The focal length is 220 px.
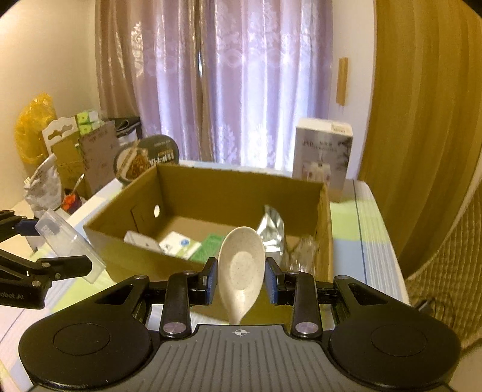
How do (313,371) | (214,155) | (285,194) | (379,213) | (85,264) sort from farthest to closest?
(214,155) > (379,213) > (285,194) > (85,264) > (313,371)

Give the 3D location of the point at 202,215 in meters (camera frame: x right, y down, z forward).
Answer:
(-0.082, 0.016, 0.479)

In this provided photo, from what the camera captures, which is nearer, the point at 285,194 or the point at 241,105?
the point at 285,194

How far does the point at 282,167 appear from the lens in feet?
5.21

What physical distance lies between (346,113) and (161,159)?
0.73 m

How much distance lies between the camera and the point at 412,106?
18.42 inches

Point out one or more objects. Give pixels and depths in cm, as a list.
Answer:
- green packet (211, 246): 35.0 cm
- silver foil bag (272, 229): 36.6 cm
- pale spoon (241, 268): 14.1 cm

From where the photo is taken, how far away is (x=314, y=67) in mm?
1134

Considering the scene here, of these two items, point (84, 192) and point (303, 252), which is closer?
point (303, 252)

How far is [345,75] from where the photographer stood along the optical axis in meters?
0.76

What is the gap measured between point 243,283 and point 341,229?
1.297ft

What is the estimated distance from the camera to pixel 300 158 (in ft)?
1.69

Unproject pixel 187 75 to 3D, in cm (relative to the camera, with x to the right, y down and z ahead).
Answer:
(-36.4, -90.0, 132.2)

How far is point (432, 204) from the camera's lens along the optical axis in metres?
0.61

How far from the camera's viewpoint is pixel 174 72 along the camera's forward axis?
1.32 metres

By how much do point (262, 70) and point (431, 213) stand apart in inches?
48.53

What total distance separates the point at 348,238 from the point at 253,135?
1.24 m

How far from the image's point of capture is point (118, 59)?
1.34 metres
